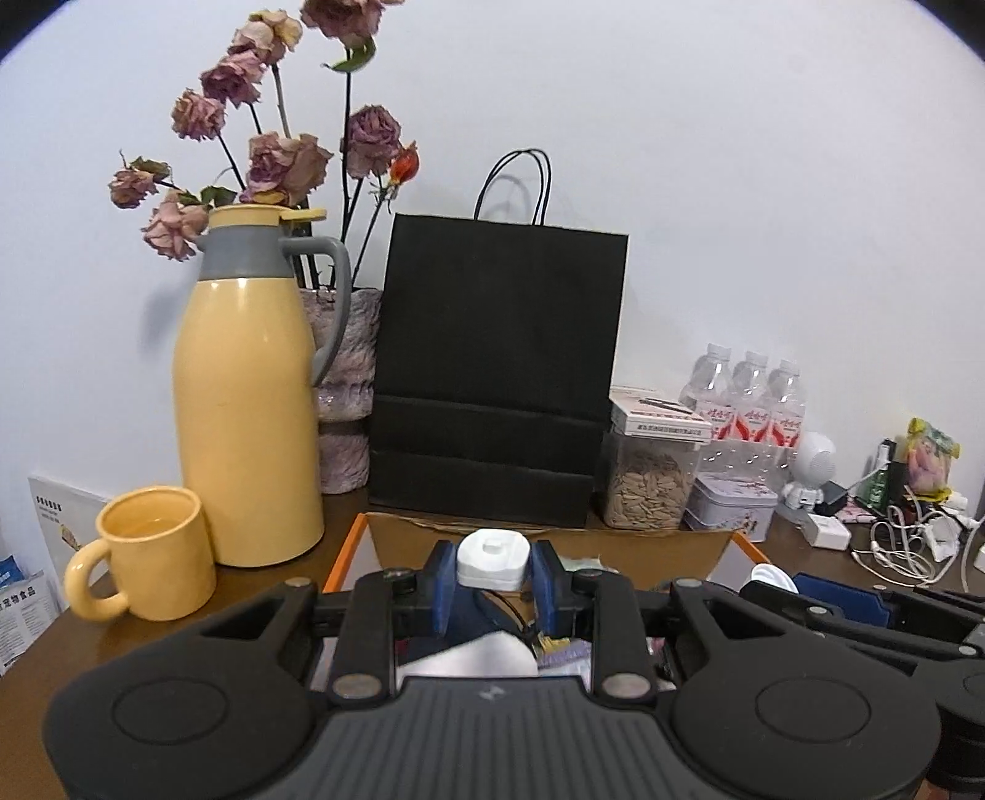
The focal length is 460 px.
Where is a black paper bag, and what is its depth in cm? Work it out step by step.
Location: (493, 382)
Endpoints: (376, 359), (610, 383)
Apparent span = sqrt((610 - 376)**2 + (383 - 359)**2) = 235 px
Physical span ~ 25.1 cm
Depth = focal length * physical span / apparent span = 460 * 25.1 / 235 = 49.1 cm
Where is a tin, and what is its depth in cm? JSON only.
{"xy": [730, 508], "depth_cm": 48.6}
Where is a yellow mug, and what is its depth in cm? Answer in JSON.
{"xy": [148, 551], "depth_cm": 25.3}
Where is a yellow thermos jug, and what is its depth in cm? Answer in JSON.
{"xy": [247, 394], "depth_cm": 32.4}
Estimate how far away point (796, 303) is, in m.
0.539
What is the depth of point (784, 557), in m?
0.469
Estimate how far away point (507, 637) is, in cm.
22.3
